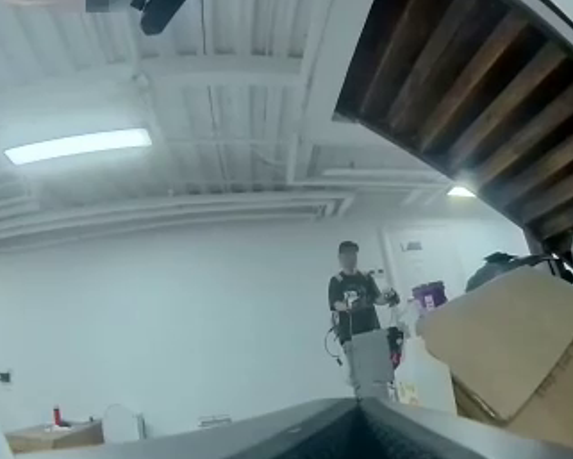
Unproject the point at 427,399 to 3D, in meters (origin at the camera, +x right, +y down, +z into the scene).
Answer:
(0.207, 0.265, 0.326)

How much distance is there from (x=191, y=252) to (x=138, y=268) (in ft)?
2.095

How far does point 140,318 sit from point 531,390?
3275mm

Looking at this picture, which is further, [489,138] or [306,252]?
[306,252]

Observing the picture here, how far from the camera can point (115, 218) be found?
283.6 cm

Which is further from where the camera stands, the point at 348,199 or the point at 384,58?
the point at 348,199

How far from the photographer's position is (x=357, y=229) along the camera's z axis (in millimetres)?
3268

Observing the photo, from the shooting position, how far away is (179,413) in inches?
93.37

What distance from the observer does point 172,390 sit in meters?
2.477

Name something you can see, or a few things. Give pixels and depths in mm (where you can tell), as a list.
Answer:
- walls [150, 327]: 2756 mm
- strip light [74, 145]

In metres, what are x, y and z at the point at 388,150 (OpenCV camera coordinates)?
(1.023, -0.847, 2.649)

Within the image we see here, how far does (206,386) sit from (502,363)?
2824mm

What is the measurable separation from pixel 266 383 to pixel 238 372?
30.9cm

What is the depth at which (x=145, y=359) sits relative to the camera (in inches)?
102.67

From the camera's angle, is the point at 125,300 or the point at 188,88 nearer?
the point at 188,88

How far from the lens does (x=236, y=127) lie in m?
2.424

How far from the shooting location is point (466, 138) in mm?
1679

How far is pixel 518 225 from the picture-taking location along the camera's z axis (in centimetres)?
186.0
